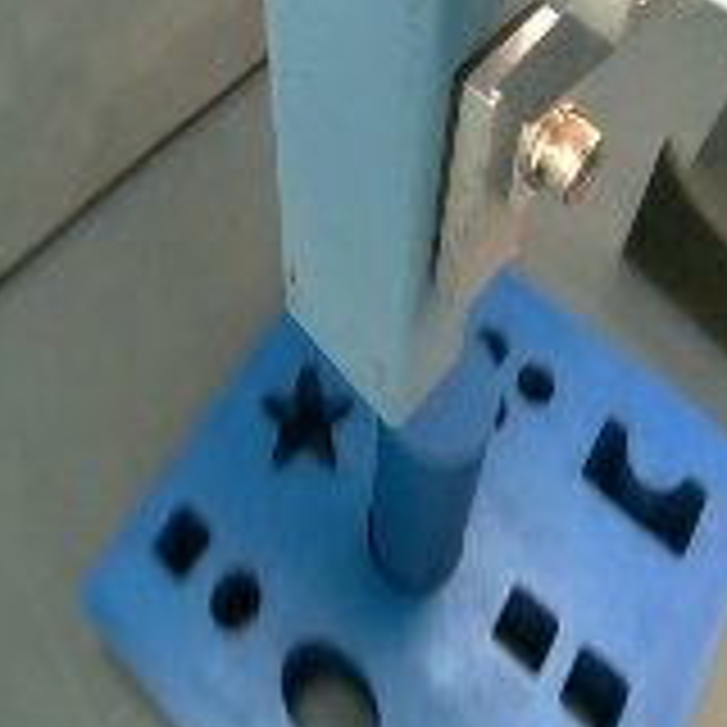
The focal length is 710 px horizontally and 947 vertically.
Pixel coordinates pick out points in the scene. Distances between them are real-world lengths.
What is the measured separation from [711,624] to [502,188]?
244 millimetres

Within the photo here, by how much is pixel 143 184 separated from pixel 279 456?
20.1 centimetres

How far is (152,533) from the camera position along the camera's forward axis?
32.0 cm

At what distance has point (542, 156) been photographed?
114 millimetres

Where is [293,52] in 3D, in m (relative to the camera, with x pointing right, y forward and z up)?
(-0.013, 0.131, 0.044)

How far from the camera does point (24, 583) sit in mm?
361

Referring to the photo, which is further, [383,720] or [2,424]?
[2,424]

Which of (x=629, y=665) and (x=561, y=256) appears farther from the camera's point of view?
(x=561, y=256)

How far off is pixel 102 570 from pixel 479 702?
167mm

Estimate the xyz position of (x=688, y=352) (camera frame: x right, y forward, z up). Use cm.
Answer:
(18.8, 41.7, 0.5)

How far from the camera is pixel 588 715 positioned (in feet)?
1.075

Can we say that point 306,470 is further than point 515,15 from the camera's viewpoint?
Yes

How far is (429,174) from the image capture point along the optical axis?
0.124 meters

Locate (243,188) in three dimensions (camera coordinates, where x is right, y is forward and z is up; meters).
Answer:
(-0.079, 0.462, 0.086)

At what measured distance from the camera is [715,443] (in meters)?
0.339

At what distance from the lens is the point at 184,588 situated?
1.019 feet

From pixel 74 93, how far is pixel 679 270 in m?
0.375

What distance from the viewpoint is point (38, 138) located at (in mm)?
428

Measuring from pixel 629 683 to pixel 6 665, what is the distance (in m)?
0.288

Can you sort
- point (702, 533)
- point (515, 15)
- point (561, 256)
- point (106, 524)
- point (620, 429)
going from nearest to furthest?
point (515, 15), point (702, 533), point (620, 429), point (106, 524), point (561, 256)

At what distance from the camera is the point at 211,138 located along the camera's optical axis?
1.572 feet

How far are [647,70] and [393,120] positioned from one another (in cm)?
45.3

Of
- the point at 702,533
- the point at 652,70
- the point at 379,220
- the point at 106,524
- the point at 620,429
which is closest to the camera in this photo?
the point at 379,220
